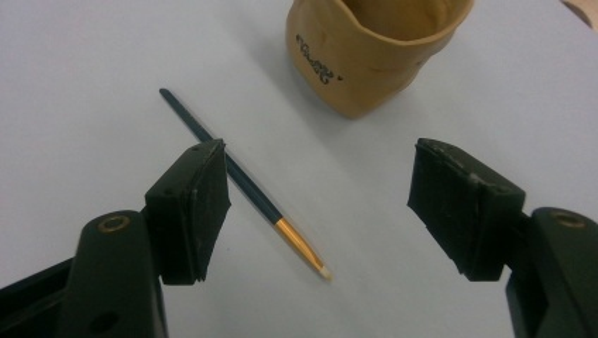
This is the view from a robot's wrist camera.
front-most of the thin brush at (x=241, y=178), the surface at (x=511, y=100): thin brush at (x=241, y=178)
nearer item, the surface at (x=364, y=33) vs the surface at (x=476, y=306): surface at (x=364, y=33)
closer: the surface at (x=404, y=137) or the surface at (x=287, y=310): surface at (x=287, y=310)
